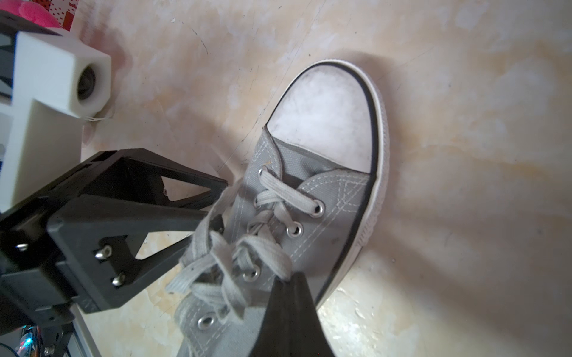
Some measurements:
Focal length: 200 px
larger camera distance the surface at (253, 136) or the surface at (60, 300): surface at (253, 136)
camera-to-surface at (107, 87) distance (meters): 0.132
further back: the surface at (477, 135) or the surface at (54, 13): surface at (54, 13)
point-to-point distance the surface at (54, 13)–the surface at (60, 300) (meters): 0.600
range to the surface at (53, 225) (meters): 0.098
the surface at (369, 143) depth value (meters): 0.102
